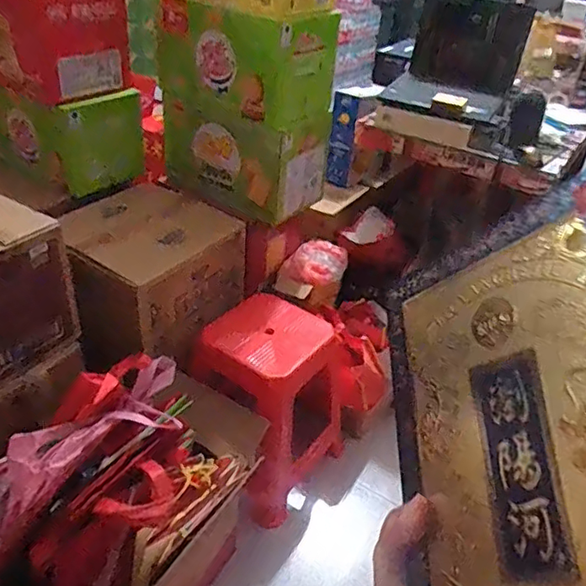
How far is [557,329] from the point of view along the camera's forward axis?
0.273 metres

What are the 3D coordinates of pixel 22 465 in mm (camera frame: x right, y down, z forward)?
(-443, 282, 908)

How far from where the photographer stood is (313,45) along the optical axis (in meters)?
1.370

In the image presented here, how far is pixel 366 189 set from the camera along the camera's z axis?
2.077m

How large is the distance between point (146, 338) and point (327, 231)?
2.947 feet

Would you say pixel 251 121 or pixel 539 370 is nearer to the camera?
pixel 539 370

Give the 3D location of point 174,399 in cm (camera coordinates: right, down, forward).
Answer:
(-24.0, 21.6, 112.3)

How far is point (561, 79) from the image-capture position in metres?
2.023

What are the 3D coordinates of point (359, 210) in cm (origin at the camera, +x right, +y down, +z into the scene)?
(25.0, -30.7, 207.2)

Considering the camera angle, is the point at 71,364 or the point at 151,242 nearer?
the point at 71,364

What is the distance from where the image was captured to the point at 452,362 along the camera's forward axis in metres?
0.331

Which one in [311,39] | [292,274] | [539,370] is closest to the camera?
[539,370]

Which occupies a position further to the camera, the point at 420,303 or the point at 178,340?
the point at 178,340

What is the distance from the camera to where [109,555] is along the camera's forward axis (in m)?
1.028

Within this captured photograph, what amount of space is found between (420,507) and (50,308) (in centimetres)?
90.2

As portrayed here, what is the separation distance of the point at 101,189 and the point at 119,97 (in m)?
0.272

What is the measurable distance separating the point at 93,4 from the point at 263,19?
18.37 inches

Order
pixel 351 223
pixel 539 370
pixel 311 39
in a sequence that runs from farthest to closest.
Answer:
pixel 351 223 → pixel 311 39 → pixel 539 370

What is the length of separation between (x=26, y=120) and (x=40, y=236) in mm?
760

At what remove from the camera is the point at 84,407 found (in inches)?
39.44

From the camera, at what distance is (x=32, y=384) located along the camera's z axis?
42.50 inches

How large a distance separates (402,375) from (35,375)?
0.919 metres

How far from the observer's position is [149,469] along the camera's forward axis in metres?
0.926
